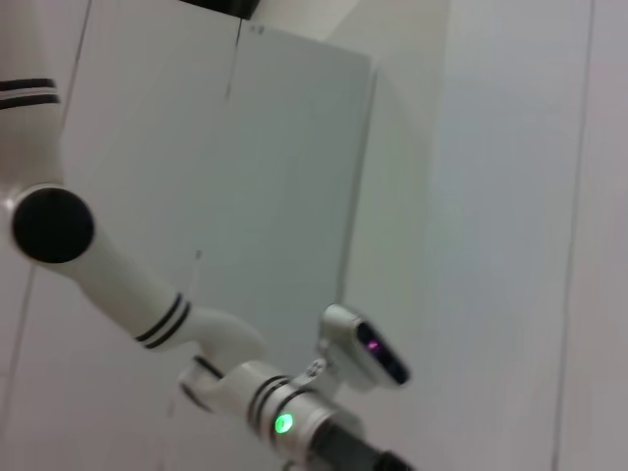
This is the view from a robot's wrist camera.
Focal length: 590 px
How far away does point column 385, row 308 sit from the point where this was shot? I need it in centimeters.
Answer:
approximately 122 cm
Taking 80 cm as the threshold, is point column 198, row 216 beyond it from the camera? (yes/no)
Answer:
yes
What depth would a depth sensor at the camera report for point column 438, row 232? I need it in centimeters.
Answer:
approximately 106 cm
